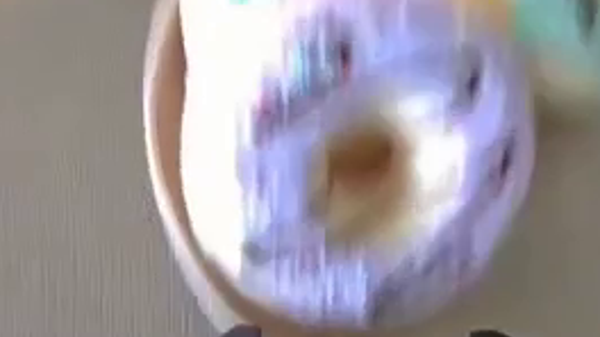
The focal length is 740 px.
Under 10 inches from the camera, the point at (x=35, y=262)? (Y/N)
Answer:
Y
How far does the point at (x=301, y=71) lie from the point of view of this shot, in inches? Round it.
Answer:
about 6 inches
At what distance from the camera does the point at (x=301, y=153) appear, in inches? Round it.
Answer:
about 6 inches
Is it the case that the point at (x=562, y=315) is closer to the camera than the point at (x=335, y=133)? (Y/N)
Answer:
N
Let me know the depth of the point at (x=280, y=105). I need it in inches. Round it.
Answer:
about 6 inches
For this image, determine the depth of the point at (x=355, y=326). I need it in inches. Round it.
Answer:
about 7 inches
